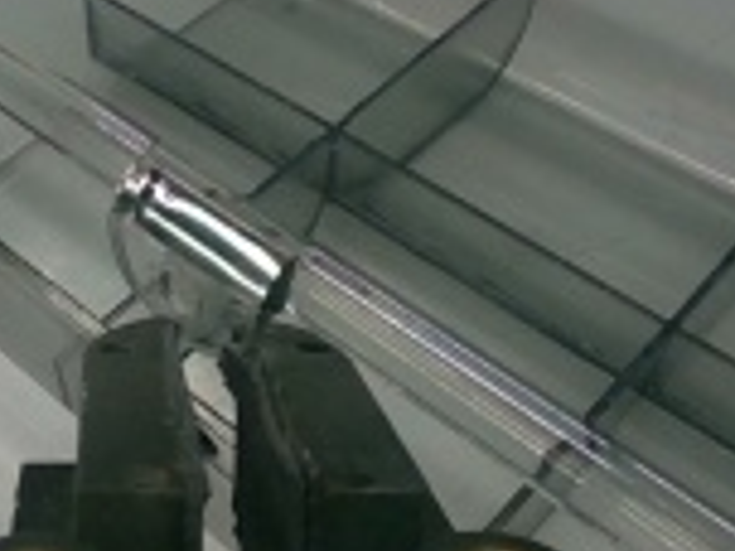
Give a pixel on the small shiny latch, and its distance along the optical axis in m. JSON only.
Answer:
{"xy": [205, 253], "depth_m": 0.100}

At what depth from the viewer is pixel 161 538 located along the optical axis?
0.232 feet

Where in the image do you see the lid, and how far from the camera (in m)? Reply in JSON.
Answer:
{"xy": [592, 60], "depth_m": 0.219}

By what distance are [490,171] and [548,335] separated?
40 mm

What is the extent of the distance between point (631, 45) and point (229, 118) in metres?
0.07

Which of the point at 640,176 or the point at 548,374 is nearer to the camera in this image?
the point at 548,374

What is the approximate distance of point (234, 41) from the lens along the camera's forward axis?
0.739 ft

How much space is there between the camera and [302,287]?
3.93 inches

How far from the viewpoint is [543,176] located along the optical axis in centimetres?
20.9

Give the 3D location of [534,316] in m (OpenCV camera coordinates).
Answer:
(0.026, 0.007, 0.182)

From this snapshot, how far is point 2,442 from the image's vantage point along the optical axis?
6.39 inches

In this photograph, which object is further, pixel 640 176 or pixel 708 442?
pixel 640 176

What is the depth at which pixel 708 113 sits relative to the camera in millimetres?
213

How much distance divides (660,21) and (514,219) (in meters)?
0.04

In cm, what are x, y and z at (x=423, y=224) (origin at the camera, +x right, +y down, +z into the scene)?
(0.8, -0.8, 18.7)

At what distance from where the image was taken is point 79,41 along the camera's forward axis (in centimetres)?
19.8

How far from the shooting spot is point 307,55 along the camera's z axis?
224mm

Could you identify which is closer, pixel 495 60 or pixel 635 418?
pixel 635 418

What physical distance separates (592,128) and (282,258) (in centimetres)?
13.1
